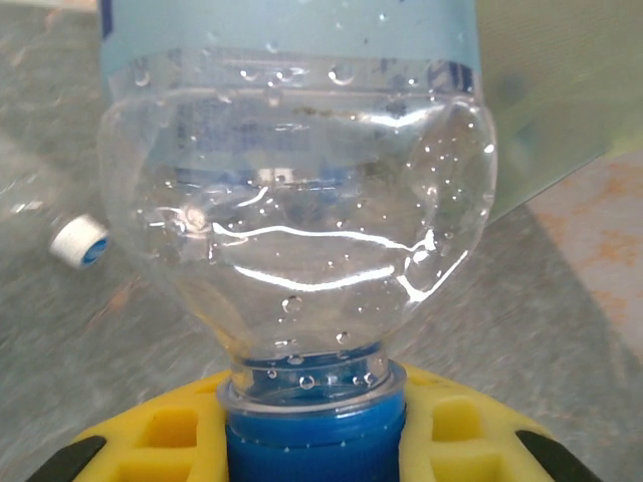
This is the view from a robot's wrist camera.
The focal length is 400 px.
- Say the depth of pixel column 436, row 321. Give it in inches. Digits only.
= 15.8
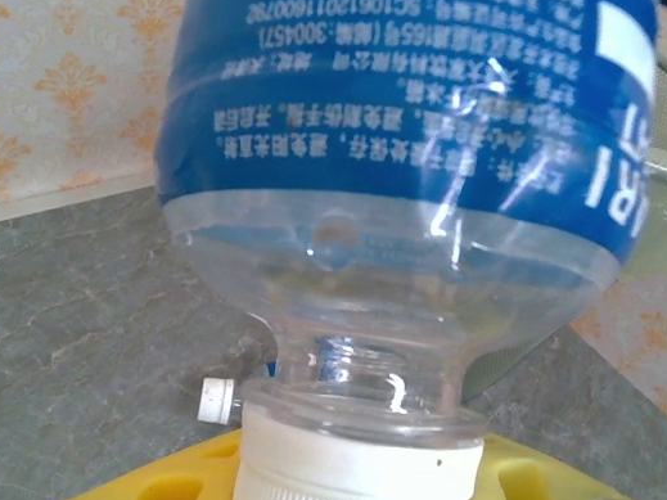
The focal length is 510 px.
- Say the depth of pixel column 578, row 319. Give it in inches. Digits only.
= 25.1
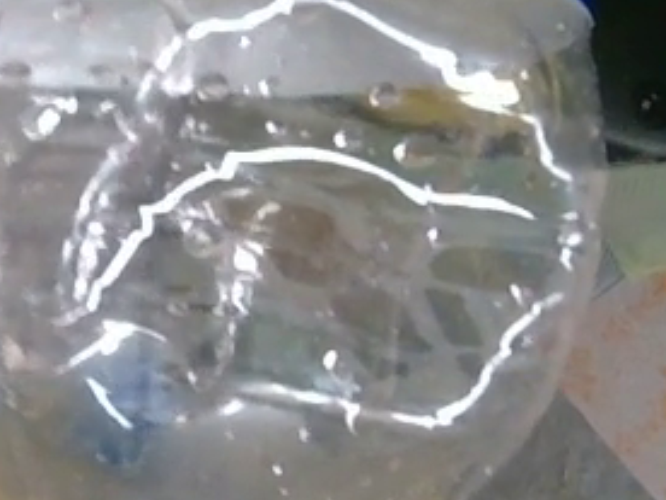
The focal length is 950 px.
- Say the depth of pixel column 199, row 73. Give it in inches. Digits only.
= 2.5
